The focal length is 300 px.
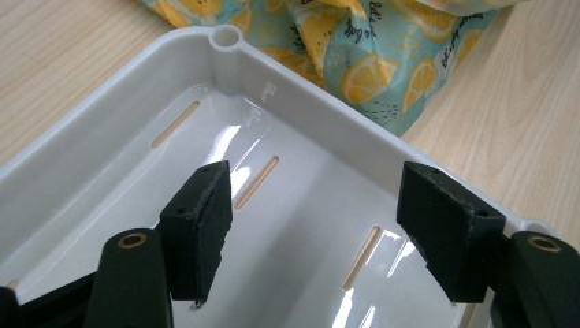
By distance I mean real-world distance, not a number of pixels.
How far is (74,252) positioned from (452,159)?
0.20 meters

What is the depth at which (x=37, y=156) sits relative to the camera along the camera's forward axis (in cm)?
11.5

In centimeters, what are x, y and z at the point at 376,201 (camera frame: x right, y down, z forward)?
(4.6, 2.0, 15.7)

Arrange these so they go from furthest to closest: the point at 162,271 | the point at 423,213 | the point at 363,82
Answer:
the point at 363,82 > the point at 423,213 > the point at 162,271

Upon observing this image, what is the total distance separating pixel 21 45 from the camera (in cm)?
17.4

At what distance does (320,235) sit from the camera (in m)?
0.15

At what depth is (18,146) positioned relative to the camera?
0.502ft

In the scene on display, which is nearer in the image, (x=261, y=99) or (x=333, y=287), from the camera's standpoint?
(x=333, y=287)

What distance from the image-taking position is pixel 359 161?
5.99 inches

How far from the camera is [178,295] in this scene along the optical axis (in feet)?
0.23

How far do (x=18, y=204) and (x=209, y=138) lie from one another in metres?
0.09

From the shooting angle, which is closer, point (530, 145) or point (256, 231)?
point (256, 231)

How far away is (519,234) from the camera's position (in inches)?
2.62

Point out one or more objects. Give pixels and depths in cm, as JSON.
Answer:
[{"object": "white tray", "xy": [110, 115], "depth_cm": 13.4}]

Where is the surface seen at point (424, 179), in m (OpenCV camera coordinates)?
(0.040, 0.005, 0.087)

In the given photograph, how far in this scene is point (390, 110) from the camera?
0.439 ft

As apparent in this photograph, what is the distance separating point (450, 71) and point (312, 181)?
0.321ft
